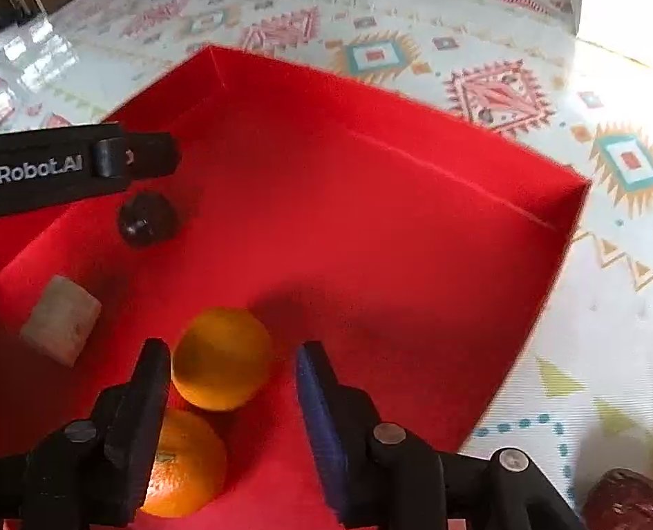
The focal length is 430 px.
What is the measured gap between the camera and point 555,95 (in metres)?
0.231

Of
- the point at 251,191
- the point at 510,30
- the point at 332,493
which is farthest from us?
the point at 510,30

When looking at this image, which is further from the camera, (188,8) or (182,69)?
(188,8)

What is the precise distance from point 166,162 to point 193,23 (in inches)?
11.02

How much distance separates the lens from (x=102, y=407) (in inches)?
3.19

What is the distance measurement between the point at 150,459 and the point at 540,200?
174 mm

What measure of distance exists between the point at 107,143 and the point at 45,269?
138 millimetres

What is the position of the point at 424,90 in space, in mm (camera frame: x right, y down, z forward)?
(65, -104, 242)

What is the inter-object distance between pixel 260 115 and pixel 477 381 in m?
0.186

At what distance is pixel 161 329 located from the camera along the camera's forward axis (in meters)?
0.165

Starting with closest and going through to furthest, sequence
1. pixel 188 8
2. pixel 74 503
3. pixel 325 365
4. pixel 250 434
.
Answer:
pixel 74 503 < pixel 325 365 < pixel 250 434 < pixel 188 8

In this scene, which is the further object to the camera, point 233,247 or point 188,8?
point 188,8

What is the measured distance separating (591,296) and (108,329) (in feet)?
0.694

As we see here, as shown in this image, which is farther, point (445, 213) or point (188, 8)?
point (188, 8)

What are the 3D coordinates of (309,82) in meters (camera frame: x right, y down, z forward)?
(-0.006, -0.097, 0.212)

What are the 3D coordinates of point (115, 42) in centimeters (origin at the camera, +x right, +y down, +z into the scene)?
(-21.0, -23.4, 35.7)

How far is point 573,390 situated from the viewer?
0.453ft

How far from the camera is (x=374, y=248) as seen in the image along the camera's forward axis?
0.588ft

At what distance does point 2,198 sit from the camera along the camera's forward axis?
0.238ft

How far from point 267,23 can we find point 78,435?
0.351m

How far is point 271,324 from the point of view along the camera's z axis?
6.45 inches

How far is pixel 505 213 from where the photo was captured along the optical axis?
0.181 meters

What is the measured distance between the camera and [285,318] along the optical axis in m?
0.165
